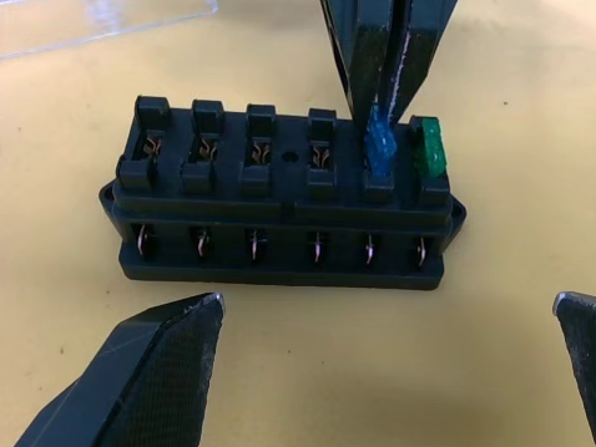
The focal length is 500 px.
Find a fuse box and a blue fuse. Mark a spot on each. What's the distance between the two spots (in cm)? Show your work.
Fuse box: pixel (283, 209), depth ≈ 12.7 cm
Blue fuse: pixel (379, 145), depth ≈ 12.5 cm
Difference in the image plane ≈ 2.9 cm
Depth difference = 12.7 − 12.5 = 0.2 cm
Distance = √(difference in the image plane² + depth difference²) = √(2.9² + 0.2²) = 2.9 cm
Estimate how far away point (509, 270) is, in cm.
14.7
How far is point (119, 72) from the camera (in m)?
0.182
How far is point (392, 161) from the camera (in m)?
0.126
